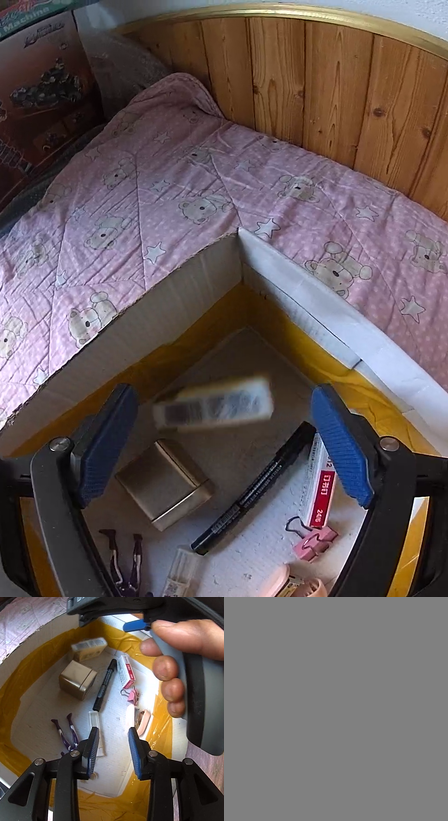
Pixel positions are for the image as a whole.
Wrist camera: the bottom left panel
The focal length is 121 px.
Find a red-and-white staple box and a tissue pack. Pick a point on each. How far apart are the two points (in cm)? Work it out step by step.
Red-and-white staple box: at (126, 671), depth ≈ 24.4 cm
Tissue pack: at (89, 648), depth ≈ 22.6 cm
Difference in the image plane ≈ 8.7 cm
Depth difference = 24.4 - 22.6 = 1.8 cm
Straight-line distance = √(difference in the image plane² + depth difference²) = √(8.7² + 1.8²) = 8.9 cm
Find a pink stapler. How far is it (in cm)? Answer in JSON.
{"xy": [140, 720], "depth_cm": 22.5}
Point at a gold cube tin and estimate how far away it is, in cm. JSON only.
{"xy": [78, 679], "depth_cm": 18.9}
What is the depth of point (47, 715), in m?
0.19
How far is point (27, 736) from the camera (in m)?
0.16
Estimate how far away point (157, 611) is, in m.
0.07
